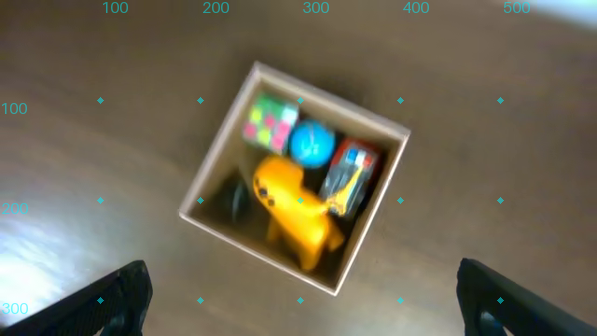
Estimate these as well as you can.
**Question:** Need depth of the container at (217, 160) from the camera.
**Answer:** 35.1cm or so.

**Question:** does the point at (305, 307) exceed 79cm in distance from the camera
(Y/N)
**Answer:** N

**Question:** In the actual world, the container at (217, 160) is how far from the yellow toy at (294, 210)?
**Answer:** I get 10.8cm.

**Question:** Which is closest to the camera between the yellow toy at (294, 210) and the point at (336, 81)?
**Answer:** The yellow toy at (294, 210) is nearer the lens.

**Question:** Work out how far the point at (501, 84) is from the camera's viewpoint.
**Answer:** I'd estimate 44.6cm.

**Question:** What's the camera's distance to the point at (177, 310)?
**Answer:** 41.1cm or so.

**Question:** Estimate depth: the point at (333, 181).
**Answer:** Close to 36.0cm.

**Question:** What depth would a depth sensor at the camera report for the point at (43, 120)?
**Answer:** 46.7cm.

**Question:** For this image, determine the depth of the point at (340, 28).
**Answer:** Roughly 47.4cm from the viewpoint.

